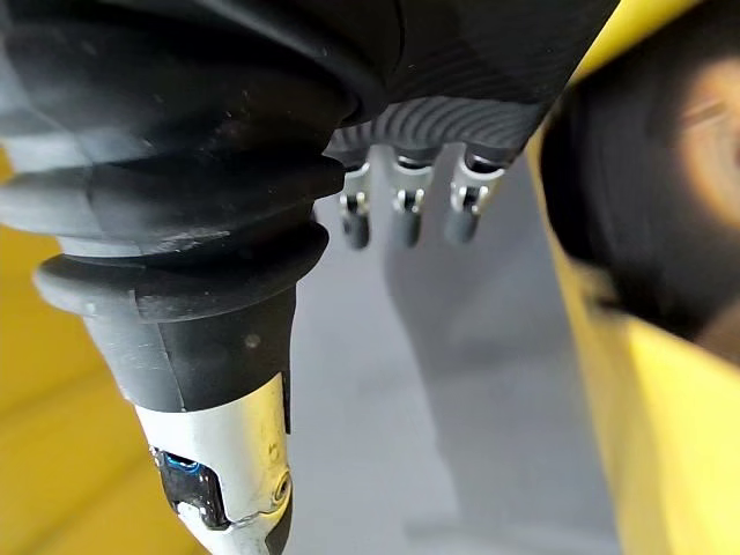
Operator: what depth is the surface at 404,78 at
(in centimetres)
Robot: 7.2 centimetres.
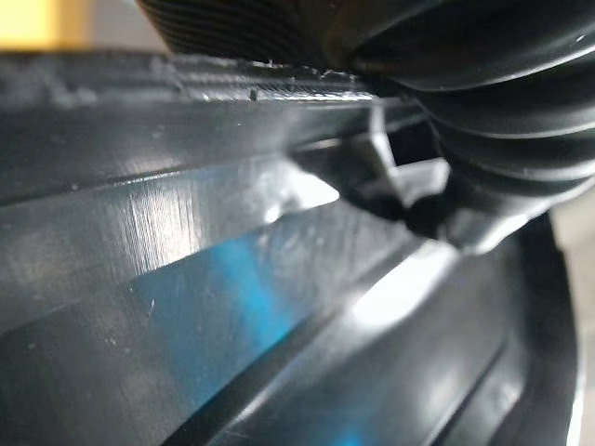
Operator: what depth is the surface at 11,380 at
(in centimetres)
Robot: 5.4 centimetres.
